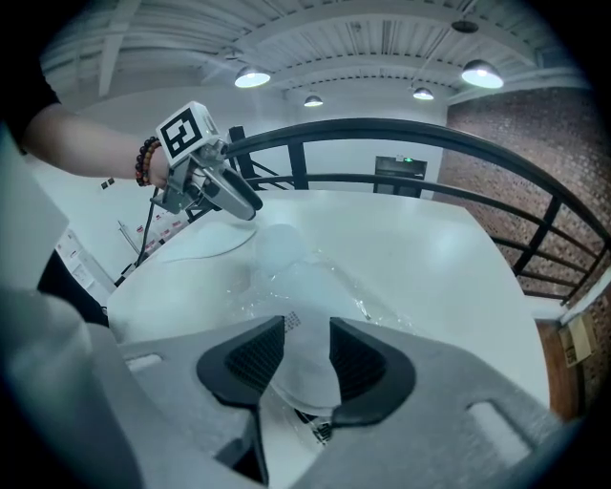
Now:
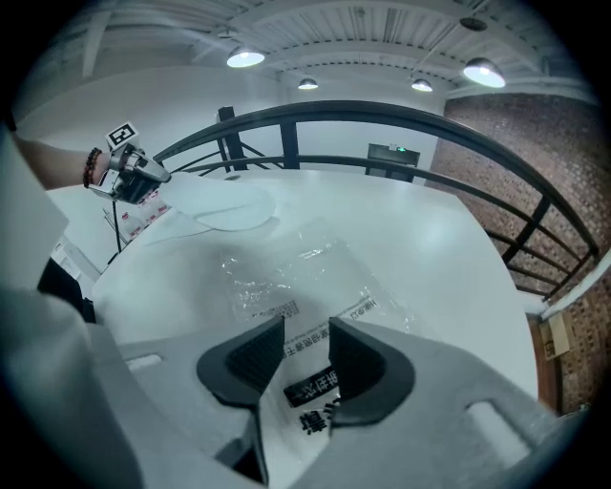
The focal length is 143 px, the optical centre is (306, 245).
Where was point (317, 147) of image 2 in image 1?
[324, 166]
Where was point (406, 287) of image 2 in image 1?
[414, 304]
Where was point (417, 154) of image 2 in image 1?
[424, 163]
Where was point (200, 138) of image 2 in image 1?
hidden
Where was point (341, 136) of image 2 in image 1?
[348, 152]
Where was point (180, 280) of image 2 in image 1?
[194, 296]
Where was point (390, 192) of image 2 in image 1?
[398, 208]
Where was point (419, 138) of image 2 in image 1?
[424, 149]
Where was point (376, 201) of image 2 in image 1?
[384, 219]
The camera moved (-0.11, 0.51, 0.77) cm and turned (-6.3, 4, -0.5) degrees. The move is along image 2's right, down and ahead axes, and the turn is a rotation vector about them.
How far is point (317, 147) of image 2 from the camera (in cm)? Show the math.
Match in image 1: (324, 166)
Lens distortion: too large to triangulate
Depth ≈ 451.9 cm
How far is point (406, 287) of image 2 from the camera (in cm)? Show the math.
Match in image 1: (414, 304)
Lens distortion: too large to triangulate
Depth ≈ 13.8 cm
